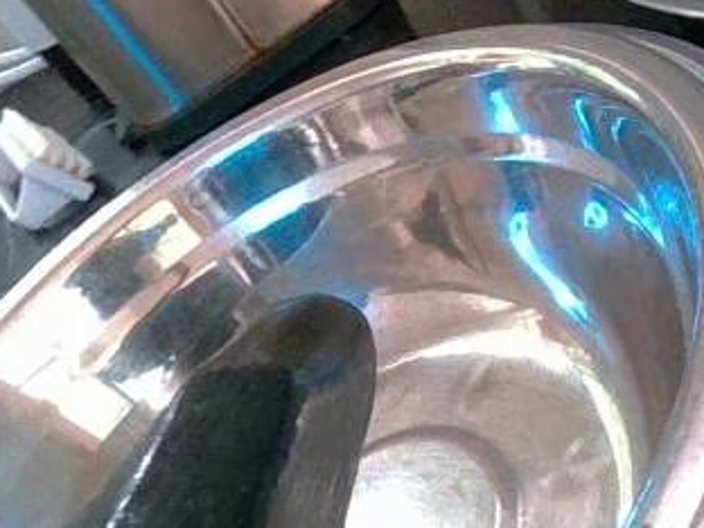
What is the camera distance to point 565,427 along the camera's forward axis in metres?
0.137

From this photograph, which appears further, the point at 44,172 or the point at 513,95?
the point at 44,172

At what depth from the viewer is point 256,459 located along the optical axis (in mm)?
66

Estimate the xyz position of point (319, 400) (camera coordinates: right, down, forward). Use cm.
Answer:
(-0.3, 1.1, 7.5)

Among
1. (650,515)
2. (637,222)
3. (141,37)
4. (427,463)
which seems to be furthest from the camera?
(141,37)

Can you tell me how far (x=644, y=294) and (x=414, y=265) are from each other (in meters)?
0.054

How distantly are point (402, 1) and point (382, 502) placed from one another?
0.203 meters

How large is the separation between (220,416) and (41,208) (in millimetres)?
284

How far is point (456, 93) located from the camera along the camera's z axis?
0.490 ft

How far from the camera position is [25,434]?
0.179 m

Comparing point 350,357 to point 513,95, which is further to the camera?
point 513,95

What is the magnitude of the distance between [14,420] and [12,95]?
0.317m

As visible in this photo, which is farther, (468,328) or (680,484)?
(468,328)

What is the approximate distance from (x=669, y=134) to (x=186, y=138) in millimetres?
238

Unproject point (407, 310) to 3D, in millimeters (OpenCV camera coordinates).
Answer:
(11, 9, 169)

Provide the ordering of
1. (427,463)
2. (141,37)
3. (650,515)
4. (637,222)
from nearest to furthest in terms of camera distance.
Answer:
(650,515), (637,222), (427,463), (141,37)

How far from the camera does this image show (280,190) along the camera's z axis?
0.179 metres

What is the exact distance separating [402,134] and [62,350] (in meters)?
0.082

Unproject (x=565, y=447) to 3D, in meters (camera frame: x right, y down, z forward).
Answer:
(0.033, 0.028, 0.134)

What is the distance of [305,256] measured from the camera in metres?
0.179

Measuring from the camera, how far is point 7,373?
0.183m

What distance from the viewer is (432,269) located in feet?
0.542

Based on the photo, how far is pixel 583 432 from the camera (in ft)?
0.438
